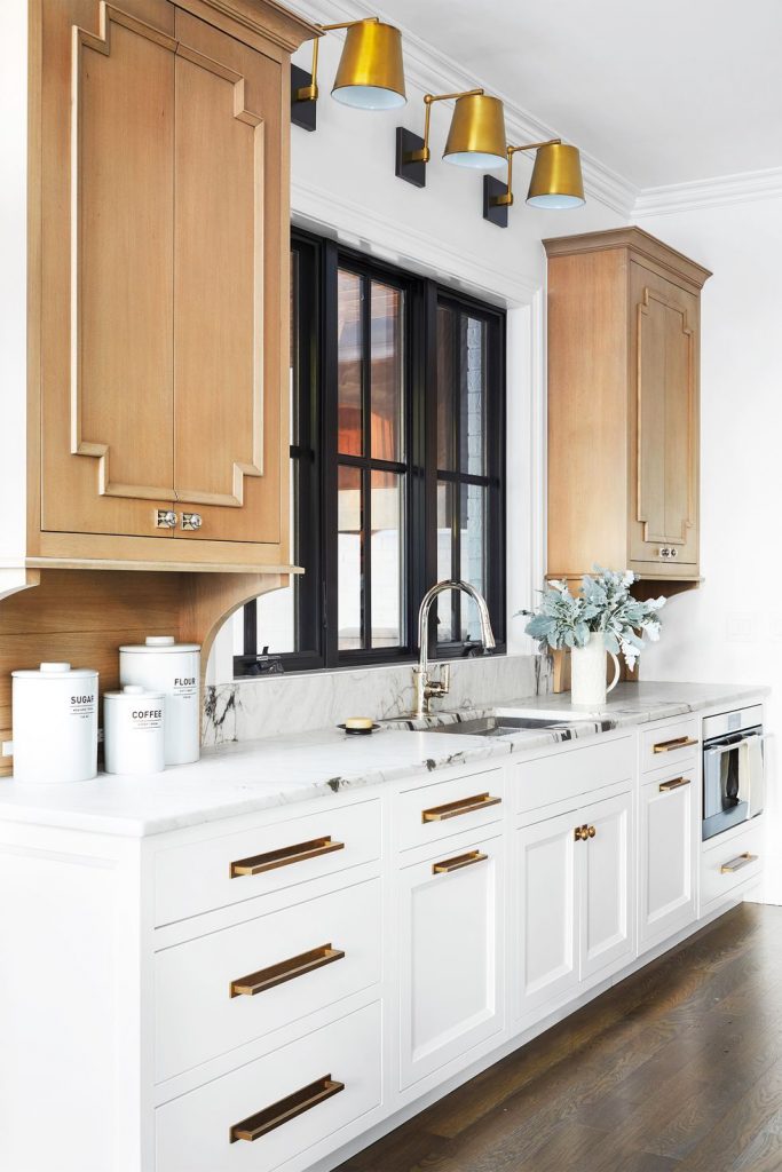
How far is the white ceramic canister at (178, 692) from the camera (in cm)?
248.8
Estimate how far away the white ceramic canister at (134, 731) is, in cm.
234.0
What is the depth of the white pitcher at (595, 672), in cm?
391.2
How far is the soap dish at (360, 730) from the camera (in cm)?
305.7
